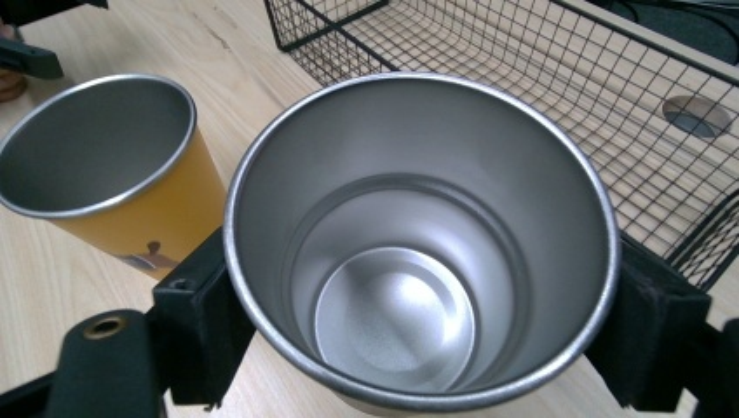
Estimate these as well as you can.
Query: Give me the depth of the steel cup at pixel (419,253).
Result: Seen from the camera, the steel cup at pixel (419,253) lies at a depth of 5.1 inches.
Query: Tell me which of the spot at (631,178) and the spot at (434,159) sits nearer to the lens.
Result: Of the two, the spot at (631,178) and the spot at (434,159), the one nearest the camera is the spot at (434,159).
Query: For this image, determine the depth of the spot at (194,307).
Result: The spot at (194,307) sits 2.5 inches from the camera.
